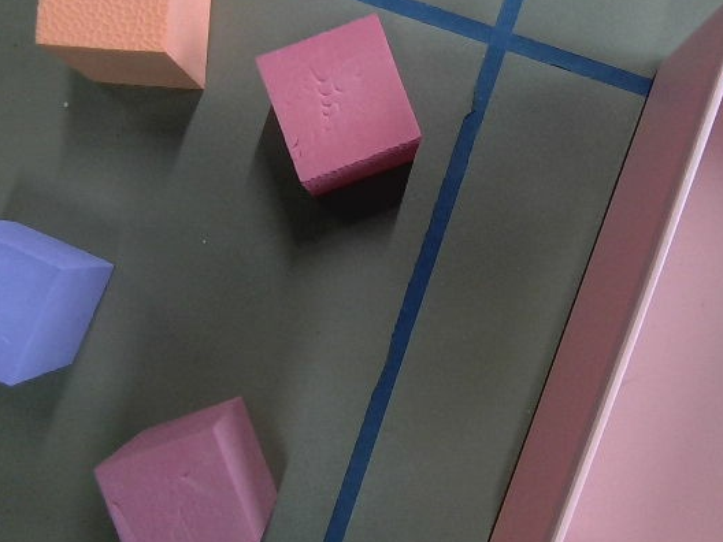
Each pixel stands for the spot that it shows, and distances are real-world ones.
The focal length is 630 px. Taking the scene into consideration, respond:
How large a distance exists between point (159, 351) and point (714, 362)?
12.08 inches

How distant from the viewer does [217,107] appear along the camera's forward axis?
349 millimetres

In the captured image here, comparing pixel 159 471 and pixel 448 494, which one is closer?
pixel 159 471

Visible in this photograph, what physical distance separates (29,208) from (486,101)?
257mm

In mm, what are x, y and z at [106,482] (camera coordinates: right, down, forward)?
(-117, 97, 297)

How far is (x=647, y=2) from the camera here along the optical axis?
341mm

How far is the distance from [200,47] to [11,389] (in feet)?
0.700

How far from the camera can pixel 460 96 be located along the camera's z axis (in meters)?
0.345

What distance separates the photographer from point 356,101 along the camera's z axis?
11.42 inches

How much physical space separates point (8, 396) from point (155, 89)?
18.7 centimetres

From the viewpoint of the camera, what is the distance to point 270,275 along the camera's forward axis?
35.1cm

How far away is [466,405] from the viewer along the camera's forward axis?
350mm

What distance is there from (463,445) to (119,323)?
0.659 feet

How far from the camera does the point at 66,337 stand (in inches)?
13.05

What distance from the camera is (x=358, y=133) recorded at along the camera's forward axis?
11.44 inches

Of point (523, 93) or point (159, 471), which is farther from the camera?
point (523, 93)

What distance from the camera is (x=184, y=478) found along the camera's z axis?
29.7 centimetres

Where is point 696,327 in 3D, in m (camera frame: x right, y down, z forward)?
(0.186, 0.032, 0.344)

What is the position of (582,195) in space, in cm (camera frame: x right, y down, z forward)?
(12.2, -4.2, 34.5)

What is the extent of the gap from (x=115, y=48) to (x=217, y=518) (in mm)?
220
